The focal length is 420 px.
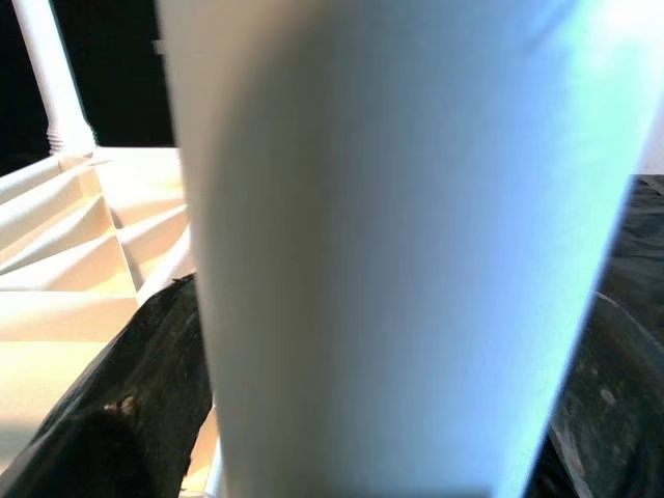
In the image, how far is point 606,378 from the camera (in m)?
0.064

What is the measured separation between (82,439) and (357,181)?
5.0 centimetres

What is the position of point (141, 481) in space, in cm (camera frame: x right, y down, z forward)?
(-2.8, 3.5, 6.1)

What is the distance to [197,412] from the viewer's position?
0.072 meters

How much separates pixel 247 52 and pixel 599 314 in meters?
0.067

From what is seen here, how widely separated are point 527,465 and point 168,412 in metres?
0.059

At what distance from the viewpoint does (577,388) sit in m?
0.068

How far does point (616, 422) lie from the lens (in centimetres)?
6.1

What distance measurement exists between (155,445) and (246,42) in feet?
0.192

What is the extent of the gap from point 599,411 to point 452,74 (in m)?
0.056

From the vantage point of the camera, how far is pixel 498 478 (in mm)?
62

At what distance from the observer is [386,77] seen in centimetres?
4.6

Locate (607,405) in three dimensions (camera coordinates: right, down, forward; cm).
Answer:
(4.2, 2.5, 6.3)

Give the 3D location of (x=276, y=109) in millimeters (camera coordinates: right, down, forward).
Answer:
(-7, -16, 50)

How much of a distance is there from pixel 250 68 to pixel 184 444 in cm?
5.9

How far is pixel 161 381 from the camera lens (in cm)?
6.2

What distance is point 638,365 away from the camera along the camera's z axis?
0.060 metres

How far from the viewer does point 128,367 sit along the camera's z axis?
0.062 metres
